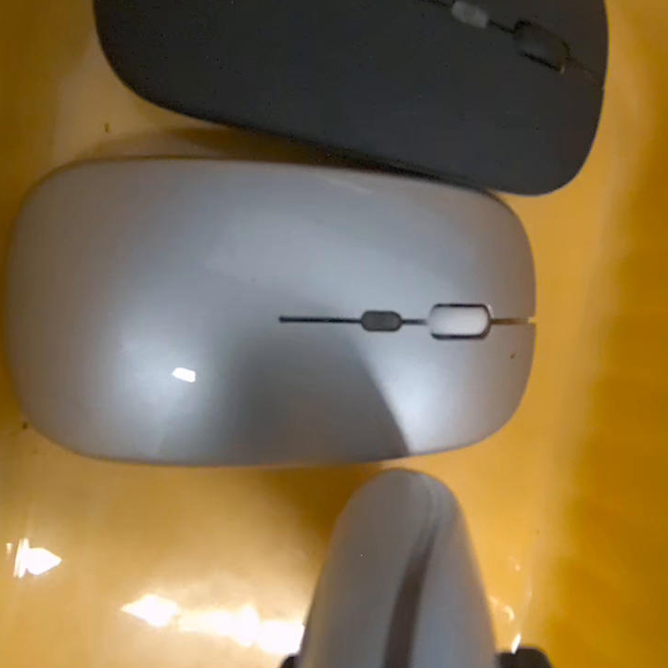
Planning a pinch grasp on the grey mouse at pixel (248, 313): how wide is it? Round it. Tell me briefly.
5 cm, roughly.

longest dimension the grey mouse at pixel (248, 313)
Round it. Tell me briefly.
Looks like 10 cm.

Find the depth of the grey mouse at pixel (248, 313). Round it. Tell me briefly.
Its depth is about 12 cm.

